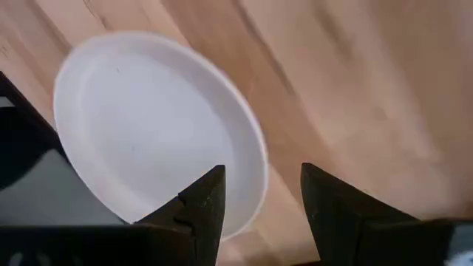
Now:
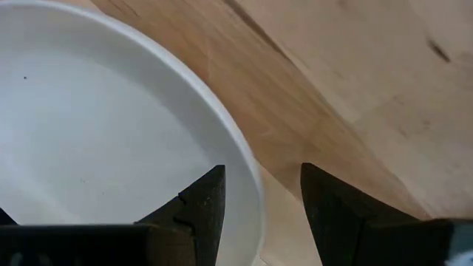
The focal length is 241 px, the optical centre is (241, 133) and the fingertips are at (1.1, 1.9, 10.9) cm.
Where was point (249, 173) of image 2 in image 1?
[262, 169]
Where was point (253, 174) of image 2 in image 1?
[265, 169]
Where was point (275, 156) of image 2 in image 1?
[283, 158]
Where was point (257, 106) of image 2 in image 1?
[274, 119]
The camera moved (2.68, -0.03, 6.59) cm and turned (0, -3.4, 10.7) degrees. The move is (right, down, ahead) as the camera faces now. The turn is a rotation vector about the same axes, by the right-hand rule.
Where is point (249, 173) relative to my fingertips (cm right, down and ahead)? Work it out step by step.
Match in image 1: (262, 169)
Lens distortion: small
With the camera's turn undone = (262, 169) rotated by (0, 3.4, -10.7) degrees = (283, 163)
Disparity in x = 283 − 249 = 34 px
Pixels from centre = 283 − 241 = 42 px
Depth = (focal length × move right − pixels from centre × move ahead) ÷ disparity = (241 × 2.68 − 42 × 6.59) ÷ 34 = (645.88 − 276.78) ÷ 34 = 369.1 ÷ 34 = 10.9 cm
Right of the camera = (x − centre x) × depth ÷ focal length = (249 − 241) × 10.9 ÷ 241 = 0.4 cm
Down from the camera = (y − centre y) × depth ÷ focal length = (173 − 133) × 10.9 ÷ 241 = 1.8 cm
Offset = (right, down, depth) − fingertips = (0.4, 1.8, 10.9) − (1.1, 1.9, 10.9) = (-0.7, -0.1, 0.0) cm
Between the fingers? yes
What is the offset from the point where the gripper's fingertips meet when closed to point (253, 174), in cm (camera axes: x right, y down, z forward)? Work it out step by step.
Match in image 1: (265, 169)
Lens distortion: small
With the camera's turn undone = (265, 169) rotated by (0, 3.4, -10.7) degrees = (286, 163)
Disparity in x = 286 − 253 = 33 px
Pixels from centre = 286 − 241 = 45 px
Depth = (focal length × move right − pixels from centre × move ahead) ÷ disparity = (241 × 2.68 − 45 × 6.59) ÷ 33 = (645.88 − 296.55) ÷ 33 = 349.33 ÷ 33 = 10.6 cm
Right of the camera = (x − centre x) × depth ÷ focal length = (253 − 241) × 10.6 ÷ 241 = 0.5 cm
Down from the camera = (y − centre y) × depth ÷ focal length = (174 − 133) × 10.6 ÷ 241 = 1.8 cm
Offset = (right, down, depth) − fingertips = (0.5, 1.8, 10.6) − (1.1, 1.9, 10.9) = (-0.6, -0.1, -0.3) cm
Between the fingers? yes
